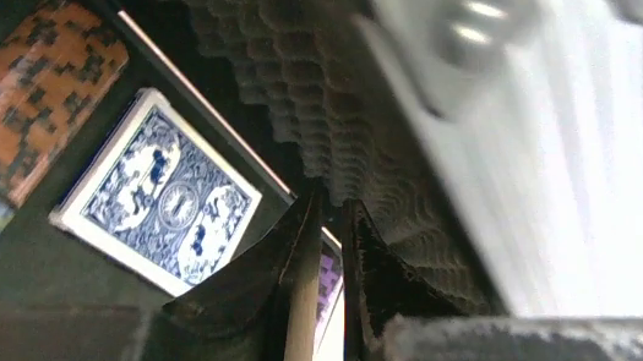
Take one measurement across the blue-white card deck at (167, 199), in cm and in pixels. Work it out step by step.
True span ≈ 6.5 cm
Edge pixels: (121, 263), (208, 143)
Span in pixels = √((208 - 121)² + (263 - 143)²) = 148 px
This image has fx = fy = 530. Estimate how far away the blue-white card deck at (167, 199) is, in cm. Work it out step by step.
Depth = focal length × true span / span in pixels = 530 × 6.5 / 148 = 23.3 cm
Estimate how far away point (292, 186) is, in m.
0.316
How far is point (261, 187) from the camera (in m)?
0.294
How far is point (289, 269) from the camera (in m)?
0.092
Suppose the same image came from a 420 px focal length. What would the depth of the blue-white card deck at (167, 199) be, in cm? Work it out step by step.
Depth = focal length × true span / span in pixels = 420 × 6.5 / 148 = 18.4 cm
